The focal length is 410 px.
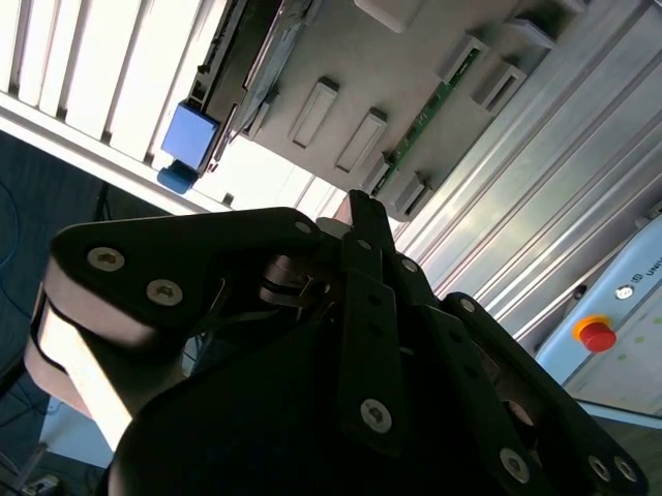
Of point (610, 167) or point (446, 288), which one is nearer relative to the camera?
point (610, 167)

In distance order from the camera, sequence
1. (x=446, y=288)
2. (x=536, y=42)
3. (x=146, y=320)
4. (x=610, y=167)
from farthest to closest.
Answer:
(x=446, y=288) → (x=610, y=167) → (x=536, y=42) → (x=146, y=320)

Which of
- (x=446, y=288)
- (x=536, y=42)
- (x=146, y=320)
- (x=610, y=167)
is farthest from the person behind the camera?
(x=446, y=288)

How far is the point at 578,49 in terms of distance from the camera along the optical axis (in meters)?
0.312

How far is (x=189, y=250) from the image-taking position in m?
0.092

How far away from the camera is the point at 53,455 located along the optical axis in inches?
82.33

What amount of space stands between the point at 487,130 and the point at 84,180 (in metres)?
1.322

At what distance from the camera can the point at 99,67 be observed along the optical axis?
0.333 meters

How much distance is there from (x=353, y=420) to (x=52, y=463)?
2.776 meters

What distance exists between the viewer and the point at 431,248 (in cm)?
41.3

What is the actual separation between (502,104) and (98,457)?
2.401 metres

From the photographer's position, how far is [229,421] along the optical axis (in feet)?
0.205

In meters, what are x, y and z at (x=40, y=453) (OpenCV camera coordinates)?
(-1.346, 0.966, 1.886)

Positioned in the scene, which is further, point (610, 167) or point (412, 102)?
point (610, 167)

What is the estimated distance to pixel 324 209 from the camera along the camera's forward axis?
394mm

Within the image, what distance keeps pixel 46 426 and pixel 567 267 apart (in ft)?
7.421

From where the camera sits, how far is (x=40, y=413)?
73.91 inches

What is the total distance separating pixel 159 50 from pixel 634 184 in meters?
0.427

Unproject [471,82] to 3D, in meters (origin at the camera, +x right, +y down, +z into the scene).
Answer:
(0.111, -0.129, 0.320)

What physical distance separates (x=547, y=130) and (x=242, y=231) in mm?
331

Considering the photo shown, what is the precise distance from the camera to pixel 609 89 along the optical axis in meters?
0.326

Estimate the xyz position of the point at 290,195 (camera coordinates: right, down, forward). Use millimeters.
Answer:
(-38, -47, 388)

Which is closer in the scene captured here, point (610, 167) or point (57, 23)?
point (57, 23)
